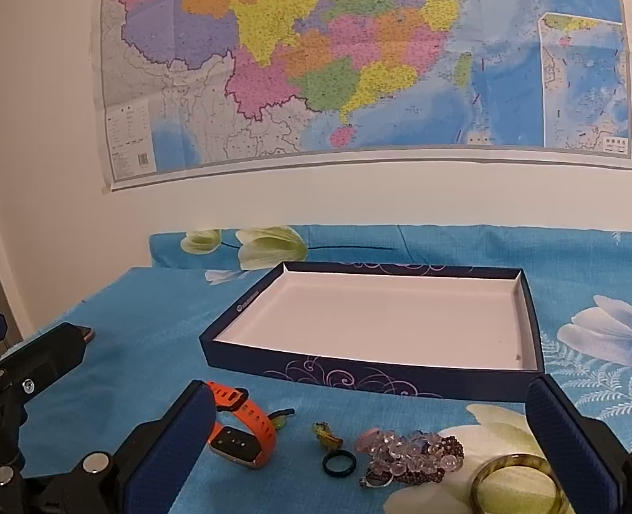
So how far away from us is the spot at pixel (229, 147) in this picture? Roughly is fine.
=> approx. 59 centimeters
Which has the larger depth value, the spot at pixel (333, 70) or the spot at pixel (96, 106)?
=> the spot at pixel (96, 106)
i need the depth for the spot at pixel (374, 249)
Roughly is fine.
=> approx. 53 centimeters
Depth estimate for the spot at pixel (524, 158), please. Roughly is fine.
=> approx. 44 centimeters
Could you estimate how far the spot at pixel (399, 158) is from the camera? Roughly is fine.
=> approx. 50 centimeters
